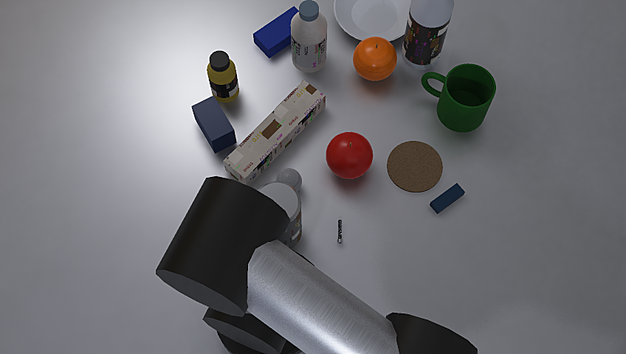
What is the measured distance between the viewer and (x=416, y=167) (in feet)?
3.953

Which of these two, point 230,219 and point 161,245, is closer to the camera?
point 230,219

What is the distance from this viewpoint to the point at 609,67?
4.207 feet

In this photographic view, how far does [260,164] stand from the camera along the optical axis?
1174 mm

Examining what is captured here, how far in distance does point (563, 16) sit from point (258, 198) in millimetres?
750

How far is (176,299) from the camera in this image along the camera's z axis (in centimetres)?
112.5

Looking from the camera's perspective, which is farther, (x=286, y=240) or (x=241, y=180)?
(x=241, y=180)

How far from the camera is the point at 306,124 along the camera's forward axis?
1231 millimetres

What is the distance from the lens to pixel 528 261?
45.27 inches

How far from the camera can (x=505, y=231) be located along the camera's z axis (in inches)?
45.98

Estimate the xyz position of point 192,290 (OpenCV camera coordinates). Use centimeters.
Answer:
(-13.1, 12.4, 84.6)

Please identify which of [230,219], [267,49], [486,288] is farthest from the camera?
[267,49]

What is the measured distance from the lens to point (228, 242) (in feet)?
2.658

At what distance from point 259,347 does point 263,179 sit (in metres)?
0.299

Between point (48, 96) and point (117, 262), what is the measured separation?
311mm

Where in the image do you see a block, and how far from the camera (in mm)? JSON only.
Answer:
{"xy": [214, 124], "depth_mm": 1188}

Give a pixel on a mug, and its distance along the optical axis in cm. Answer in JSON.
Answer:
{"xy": [465, 91], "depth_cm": 125.9}

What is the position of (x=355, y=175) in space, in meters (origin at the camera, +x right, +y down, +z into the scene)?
(0.064, -0.002, 1.166)

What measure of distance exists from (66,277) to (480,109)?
2.168ft
